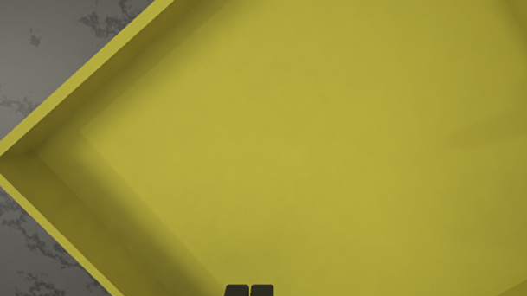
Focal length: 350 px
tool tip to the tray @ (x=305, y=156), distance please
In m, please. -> 0.106
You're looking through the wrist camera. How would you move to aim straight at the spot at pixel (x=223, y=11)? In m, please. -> 0.020 left; 0.113 up
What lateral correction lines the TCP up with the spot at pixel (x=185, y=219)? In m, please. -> 0.052 left
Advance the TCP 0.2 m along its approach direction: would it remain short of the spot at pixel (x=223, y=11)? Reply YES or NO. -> NO
